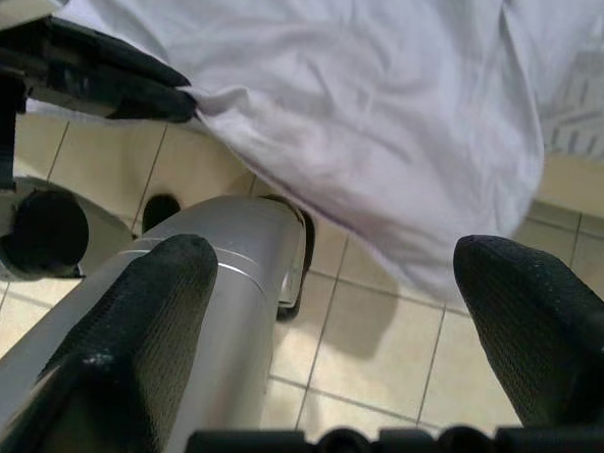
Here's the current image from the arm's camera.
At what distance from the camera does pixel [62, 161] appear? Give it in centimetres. 70.9
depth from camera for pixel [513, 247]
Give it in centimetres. 8.6
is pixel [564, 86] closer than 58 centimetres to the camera yes
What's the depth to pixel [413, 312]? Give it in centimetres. 66.7
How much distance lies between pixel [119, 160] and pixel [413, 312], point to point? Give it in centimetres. 55.3
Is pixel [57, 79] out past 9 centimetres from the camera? yes
